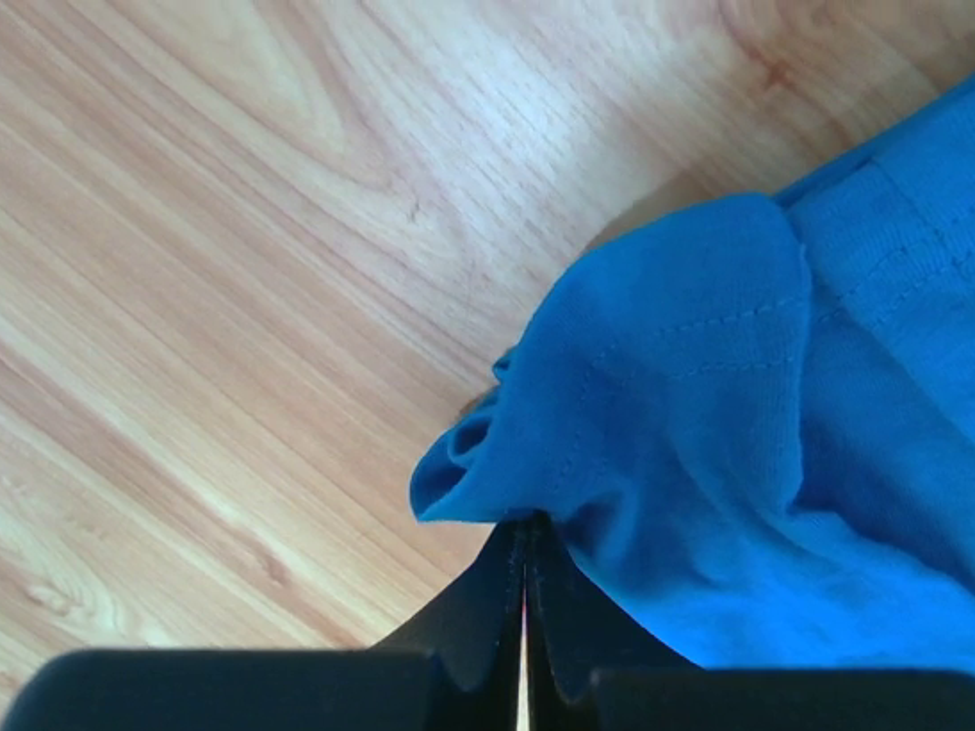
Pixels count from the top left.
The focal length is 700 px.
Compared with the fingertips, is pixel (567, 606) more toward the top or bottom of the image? Pixel (567, 606) is nearer the bottom of the image than the fingertips.
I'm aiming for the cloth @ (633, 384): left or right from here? Confirmed: right.
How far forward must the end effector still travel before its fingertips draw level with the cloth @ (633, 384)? Looks like 0.008 m.
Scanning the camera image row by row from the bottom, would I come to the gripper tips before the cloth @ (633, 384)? Yes.
